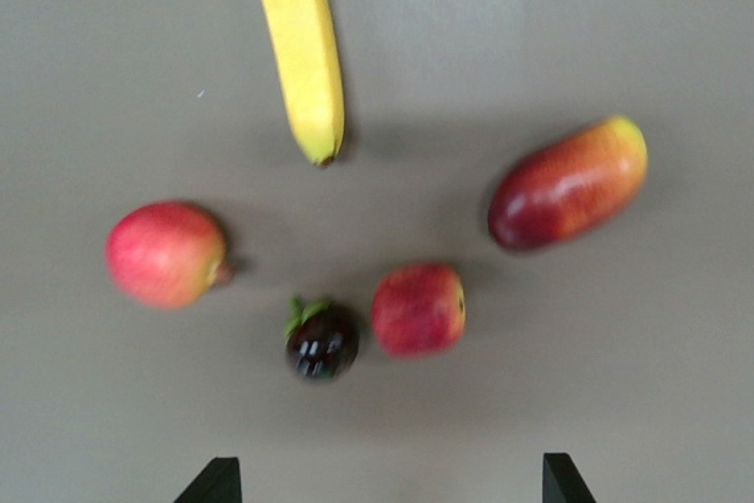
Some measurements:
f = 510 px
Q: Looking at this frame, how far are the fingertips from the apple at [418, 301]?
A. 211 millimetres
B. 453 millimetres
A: A
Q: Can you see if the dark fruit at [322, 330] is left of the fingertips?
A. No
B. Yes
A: B
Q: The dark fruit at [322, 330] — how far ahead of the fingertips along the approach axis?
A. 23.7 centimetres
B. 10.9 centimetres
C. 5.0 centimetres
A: A
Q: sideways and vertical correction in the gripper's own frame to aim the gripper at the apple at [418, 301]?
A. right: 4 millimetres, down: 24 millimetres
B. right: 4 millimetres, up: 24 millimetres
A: B
